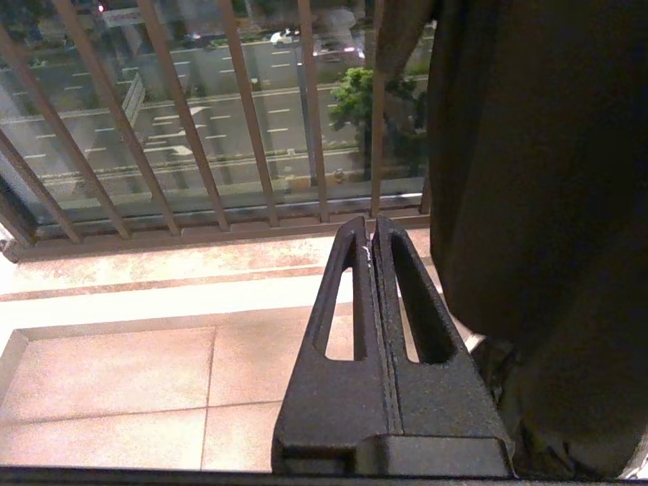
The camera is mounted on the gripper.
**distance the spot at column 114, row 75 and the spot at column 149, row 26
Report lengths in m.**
My estimate is 0.132 m.

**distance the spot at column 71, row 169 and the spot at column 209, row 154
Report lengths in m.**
My estimate is 0.326 m.

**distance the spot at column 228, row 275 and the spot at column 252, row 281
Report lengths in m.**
My estimate is 0.084 m.

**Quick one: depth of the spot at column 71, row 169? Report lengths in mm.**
I'd say 1024 mm.

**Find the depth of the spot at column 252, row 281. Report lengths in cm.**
The camera is 119.5 cm from the spot at column 252, row 281.

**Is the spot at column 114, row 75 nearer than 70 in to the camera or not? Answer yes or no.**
yes

